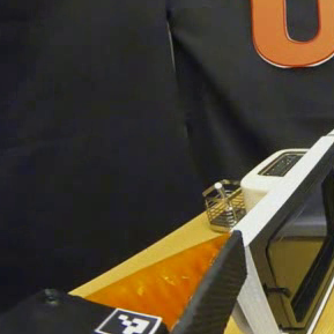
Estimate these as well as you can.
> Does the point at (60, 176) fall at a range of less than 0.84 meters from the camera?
No
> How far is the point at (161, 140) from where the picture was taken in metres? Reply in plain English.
It's roughly 1.219 meters from the lens.
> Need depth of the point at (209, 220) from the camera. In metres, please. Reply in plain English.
Somewhere near 0.852 meters.
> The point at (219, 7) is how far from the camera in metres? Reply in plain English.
It's 1.028 meters away.
